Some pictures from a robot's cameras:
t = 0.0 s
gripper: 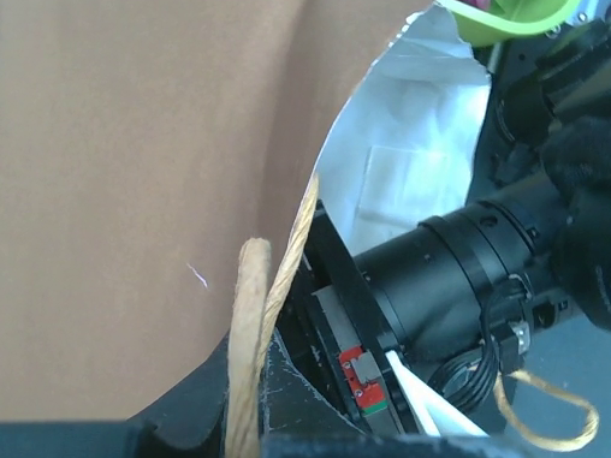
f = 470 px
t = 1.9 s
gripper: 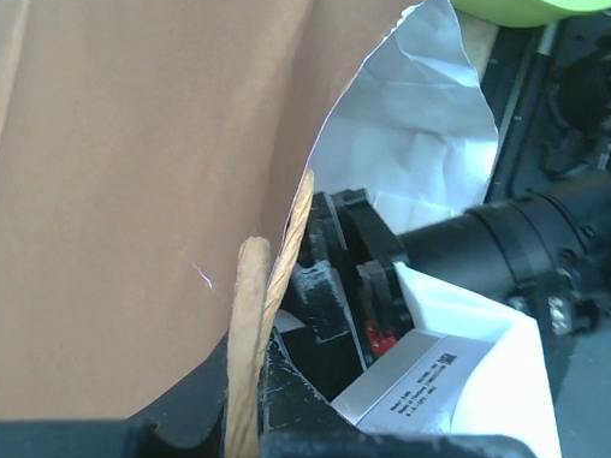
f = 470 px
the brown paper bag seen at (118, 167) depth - 18.5 centimetres
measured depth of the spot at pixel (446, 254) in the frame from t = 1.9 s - 16.7 centimetres
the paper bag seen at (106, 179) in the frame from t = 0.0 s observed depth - 19.4 centimetres
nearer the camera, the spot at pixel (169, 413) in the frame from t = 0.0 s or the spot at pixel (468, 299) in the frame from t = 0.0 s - the spot at pixel (169, 413) in the frame from t = 0.0 s
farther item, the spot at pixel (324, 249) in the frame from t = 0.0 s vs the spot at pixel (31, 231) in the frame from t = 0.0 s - the spot at pixel (31, 231) in the frame from t = 0.0 s
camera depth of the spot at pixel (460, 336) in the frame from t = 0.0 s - 16.3 centimetres
